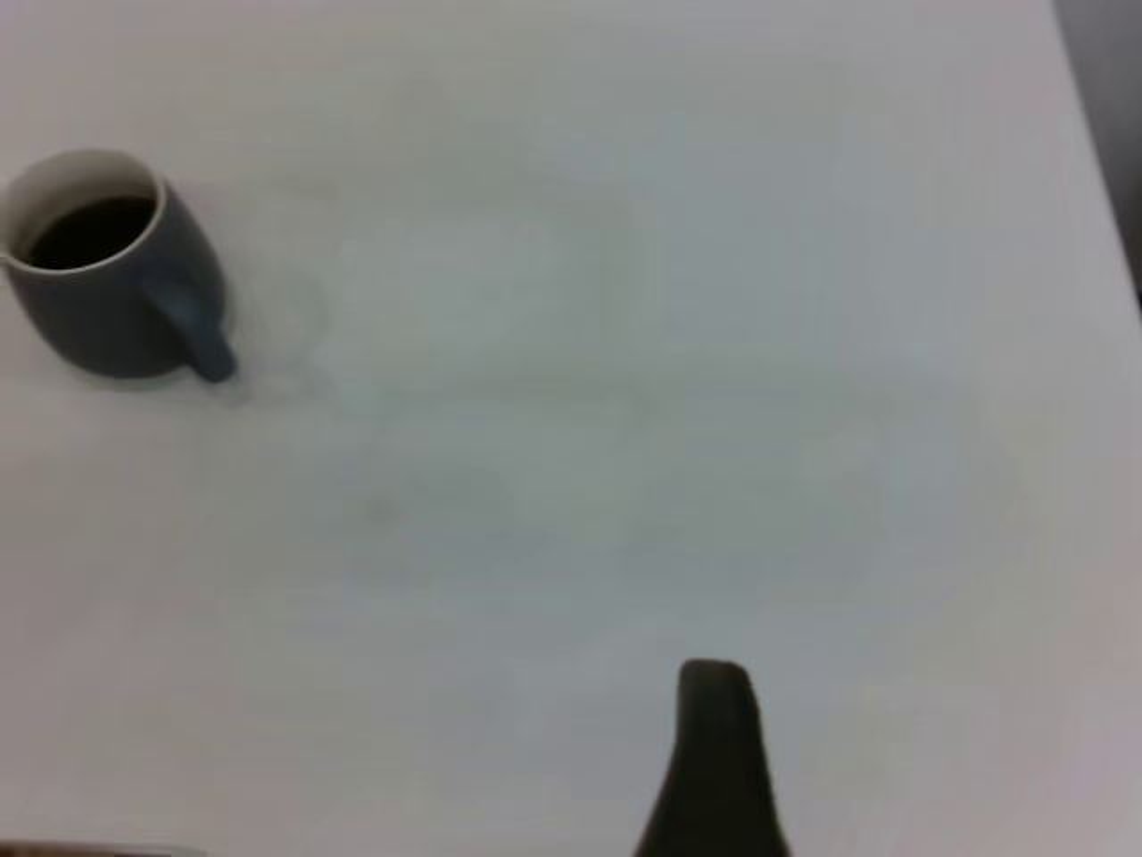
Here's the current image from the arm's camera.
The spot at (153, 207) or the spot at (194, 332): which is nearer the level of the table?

the spot at (194, 332)

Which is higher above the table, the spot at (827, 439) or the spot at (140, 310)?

the spot at (140, 310)

